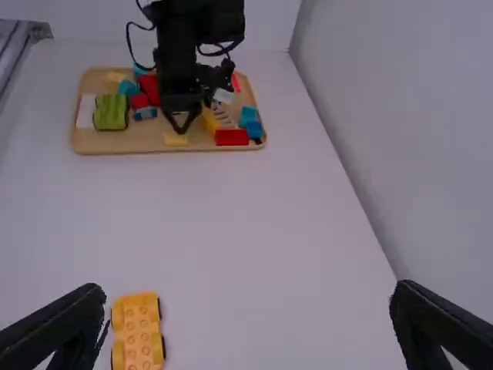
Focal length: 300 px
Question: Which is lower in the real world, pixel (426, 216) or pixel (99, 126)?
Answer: pixel (99, 126)

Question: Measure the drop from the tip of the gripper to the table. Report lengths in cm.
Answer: 34.4 centimeters

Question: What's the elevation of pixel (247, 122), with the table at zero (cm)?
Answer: 2.4 centimeters

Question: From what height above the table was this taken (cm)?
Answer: 43.9 centimeters

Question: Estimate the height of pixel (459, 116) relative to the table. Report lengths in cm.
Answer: 22.7 centimeters

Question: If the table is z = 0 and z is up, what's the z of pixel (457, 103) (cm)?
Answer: 23.7 centimeters

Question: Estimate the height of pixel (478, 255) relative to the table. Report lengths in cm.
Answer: 13.2 centimeters

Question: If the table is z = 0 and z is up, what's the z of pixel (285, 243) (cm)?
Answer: 0.0 centimeters

